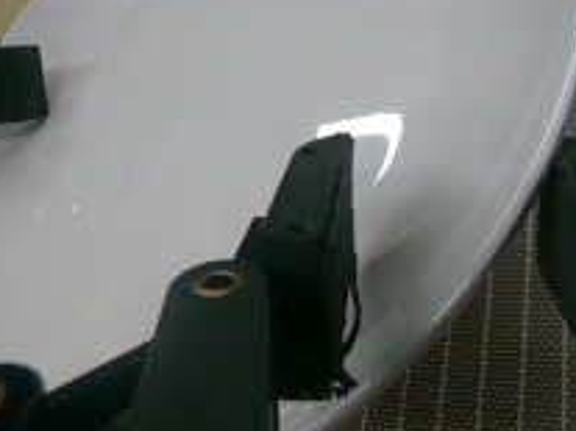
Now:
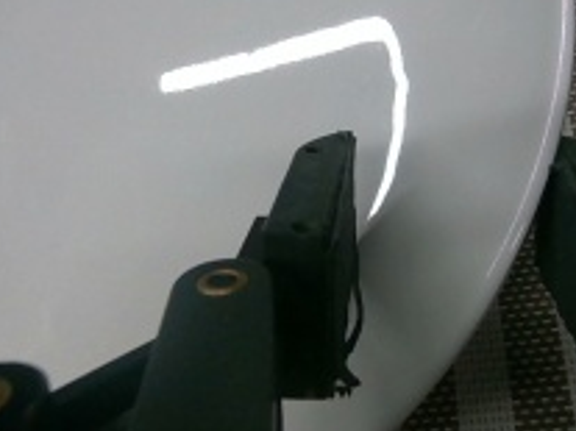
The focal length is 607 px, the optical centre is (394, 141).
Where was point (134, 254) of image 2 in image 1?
out of view
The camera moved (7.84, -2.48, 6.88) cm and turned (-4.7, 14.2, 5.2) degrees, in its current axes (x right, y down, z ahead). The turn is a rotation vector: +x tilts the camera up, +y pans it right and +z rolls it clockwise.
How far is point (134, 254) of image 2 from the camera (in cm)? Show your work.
Same point in image 1: out of view, so can't triangulate
Depth ~ 12.3 cm
